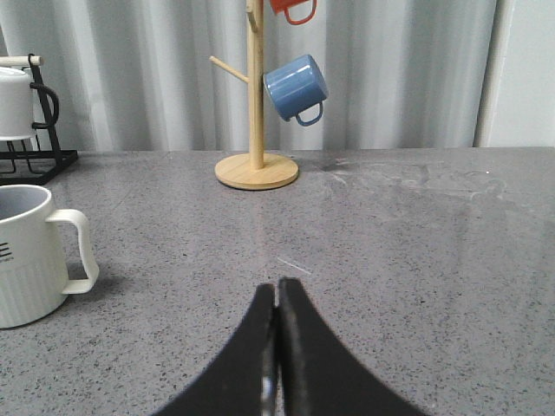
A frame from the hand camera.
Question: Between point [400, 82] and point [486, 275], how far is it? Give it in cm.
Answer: 42.7 centimeters

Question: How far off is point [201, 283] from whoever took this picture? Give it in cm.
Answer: 39.7 centimeters

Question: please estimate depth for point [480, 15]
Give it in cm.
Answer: 67.4 centimeters

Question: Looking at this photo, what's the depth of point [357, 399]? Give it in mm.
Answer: 63 millimeters

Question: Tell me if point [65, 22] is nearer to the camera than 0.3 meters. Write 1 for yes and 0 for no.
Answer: 0

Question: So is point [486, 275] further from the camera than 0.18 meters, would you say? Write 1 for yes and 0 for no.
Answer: 1

